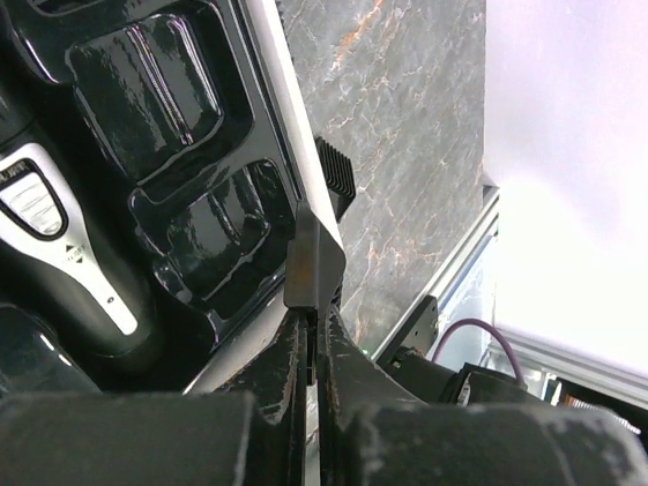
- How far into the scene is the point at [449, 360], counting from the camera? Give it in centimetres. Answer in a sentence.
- From where the picture was taken, the point at [449, 360] is about 61.5 centimetres away.
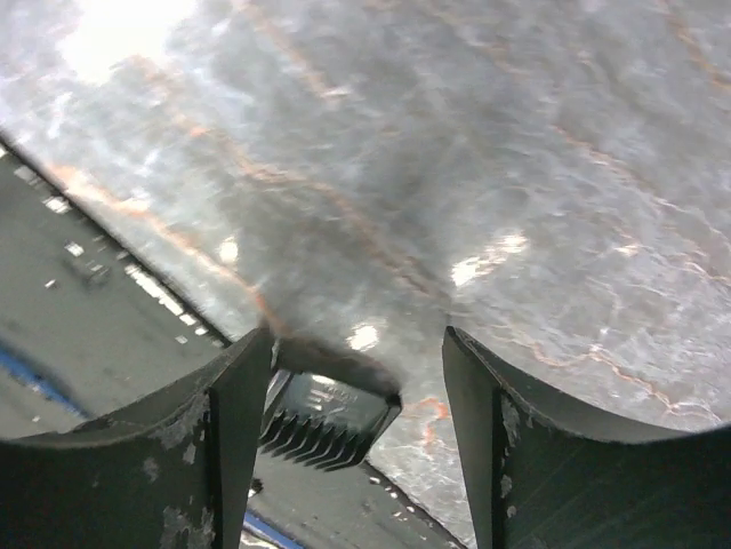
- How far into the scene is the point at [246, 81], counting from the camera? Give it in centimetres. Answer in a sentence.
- From where the picture was taken, the point at [246, 81] is about 11.1 centimetres away.
